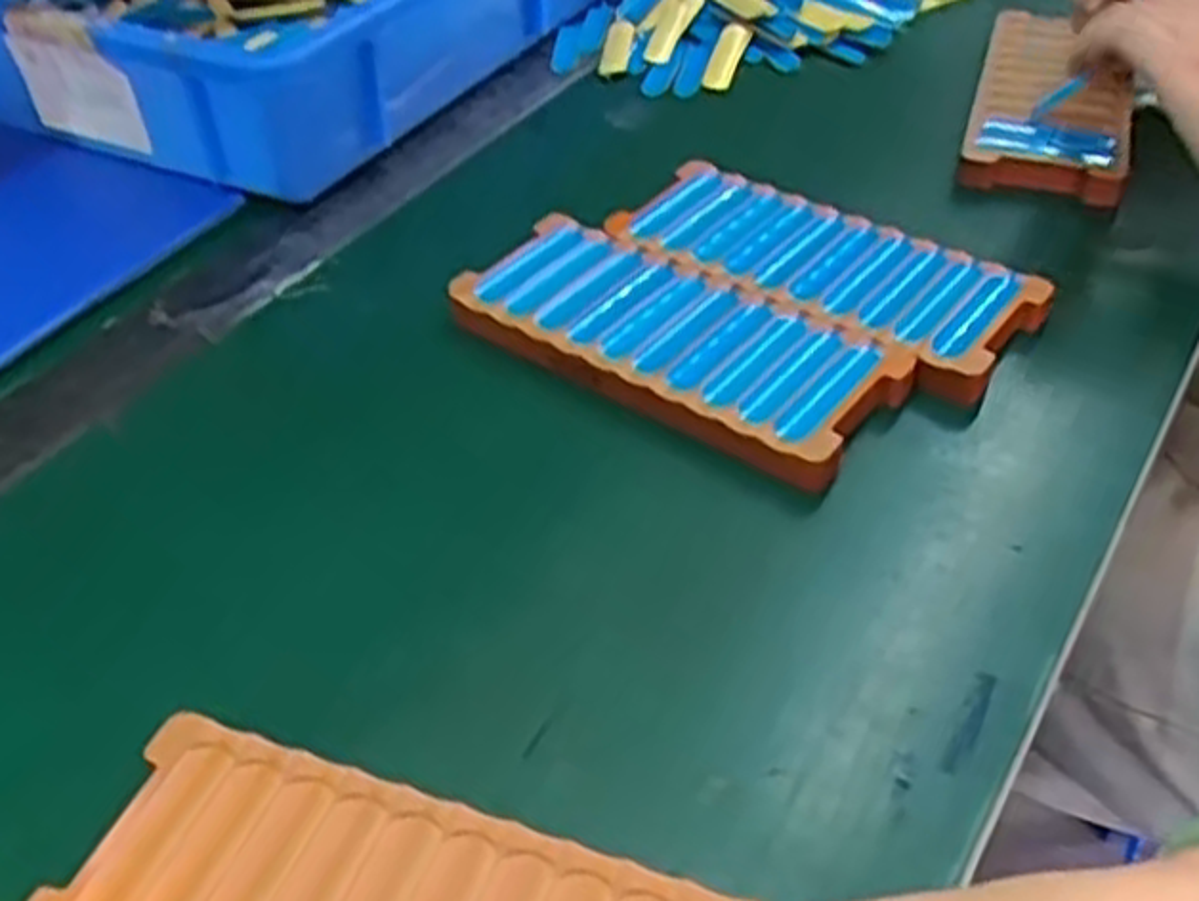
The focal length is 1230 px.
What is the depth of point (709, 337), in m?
0.474
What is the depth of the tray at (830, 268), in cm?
51.6
